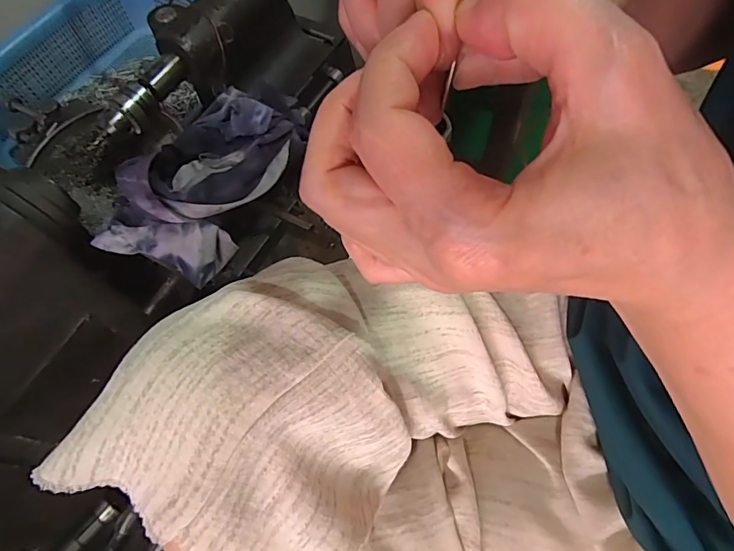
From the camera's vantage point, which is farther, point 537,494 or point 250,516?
point 537,494

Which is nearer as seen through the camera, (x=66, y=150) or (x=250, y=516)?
(x=250, y=516)

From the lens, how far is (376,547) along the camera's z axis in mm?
297

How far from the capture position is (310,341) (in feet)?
0.752

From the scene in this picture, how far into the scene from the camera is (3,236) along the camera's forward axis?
299 millimetres

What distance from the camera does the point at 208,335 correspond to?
22.9 centimetres

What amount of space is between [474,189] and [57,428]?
41.4 centimetres

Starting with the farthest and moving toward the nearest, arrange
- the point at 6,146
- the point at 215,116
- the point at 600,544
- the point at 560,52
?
1. the point at 6,146
2. the point at 215,116
3. the point at 600,544
4. the point at 560,52

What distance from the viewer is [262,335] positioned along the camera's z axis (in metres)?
0.230

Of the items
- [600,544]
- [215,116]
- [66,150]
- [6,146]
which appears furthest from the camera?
[6,146]

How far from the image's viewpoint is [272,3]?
45.1 cm

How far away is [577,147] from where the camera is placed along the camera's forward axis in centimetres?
10.3

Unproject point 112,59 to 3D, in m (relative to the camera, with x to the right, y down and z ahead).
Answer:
(-0.367, -0.312, 0.665)

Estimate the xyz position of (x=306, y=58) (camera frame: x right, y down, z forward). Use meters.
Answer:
(-0.067, -0.242, 0.513)

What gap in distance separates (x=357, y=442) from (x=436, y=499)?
0.311 ft

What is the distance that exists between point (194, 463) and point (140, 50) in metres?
0.677

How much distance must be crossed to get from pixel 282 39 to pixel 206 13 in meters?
0.103

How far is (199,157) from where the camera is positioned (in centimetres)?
33.6

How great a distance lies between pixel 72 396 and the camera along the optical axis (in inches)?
14.88

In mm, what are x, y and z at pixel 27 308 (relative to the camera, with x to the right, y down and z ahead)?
(-236, 23, 319)

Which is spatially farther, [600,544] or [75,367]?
[75,367]

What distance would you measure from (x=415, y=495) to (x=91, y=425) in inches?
7.99

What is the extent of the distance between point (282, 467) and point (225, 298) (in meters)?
0.091
